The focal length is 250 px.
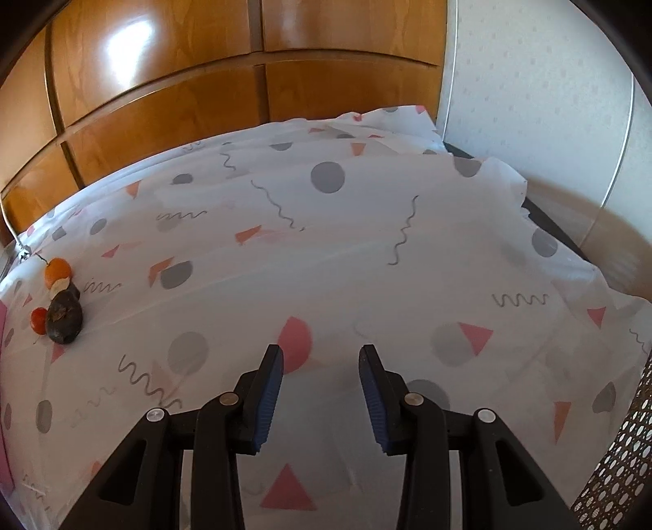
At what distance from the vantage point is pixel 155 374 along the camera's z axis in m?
0.124

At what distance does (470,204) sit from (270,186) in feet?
0.630

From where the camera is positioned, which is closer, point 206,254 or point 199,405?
point 199,405

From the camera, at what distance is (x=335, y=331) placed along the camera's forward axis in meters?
0.144

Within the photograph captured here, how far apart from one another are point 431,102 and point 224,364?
605 mm

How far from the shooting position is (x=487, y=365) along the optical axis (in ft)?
0.406

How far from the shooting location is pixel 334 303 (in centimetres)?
15.8

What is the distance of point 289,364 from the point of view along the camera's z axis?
13.1 cm

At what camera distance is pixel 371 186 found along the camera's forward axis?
0.685 ft

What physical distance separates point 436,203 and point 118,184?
0.449 metres

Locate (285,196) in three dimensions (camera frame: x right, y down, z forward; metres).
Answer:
(-0.034, -0.083, 0.225)

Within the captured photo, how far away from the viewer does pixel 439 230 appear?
0.199 metres

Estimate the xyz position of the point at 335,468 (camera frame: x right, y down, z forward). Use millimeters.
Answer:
(7, 86, 94)

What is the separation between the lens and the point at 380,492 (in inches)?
3.33

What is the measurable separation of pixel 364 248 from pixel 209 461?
0.555 ft

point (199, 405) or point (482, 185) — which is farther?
point (482, 185)

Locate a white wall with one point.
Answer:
(542, 102)

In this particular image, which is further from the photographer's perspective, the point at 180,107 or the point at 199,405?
the point at 180,107
